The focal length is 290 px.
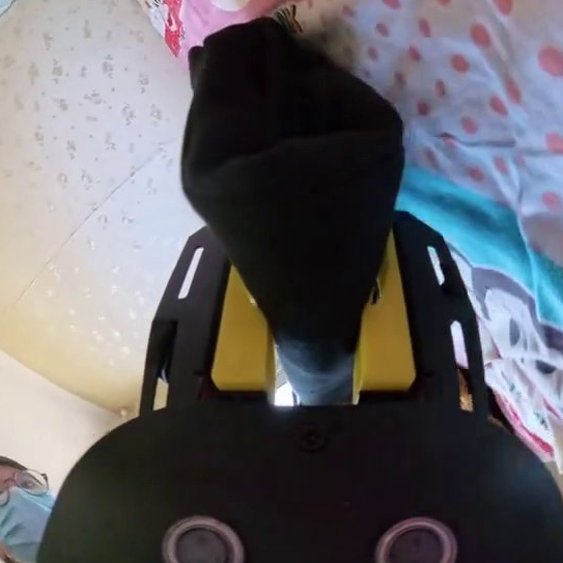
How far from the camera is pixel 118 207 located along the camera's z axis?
1.286 metres

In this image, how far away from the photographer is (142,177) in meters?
1.242

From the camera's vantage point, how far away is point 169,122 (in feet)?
3.652

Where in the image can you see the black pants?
(292, 172)

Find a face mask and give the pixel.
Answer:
(9, 509)

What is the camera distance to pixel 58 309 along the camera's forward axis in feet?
5.206
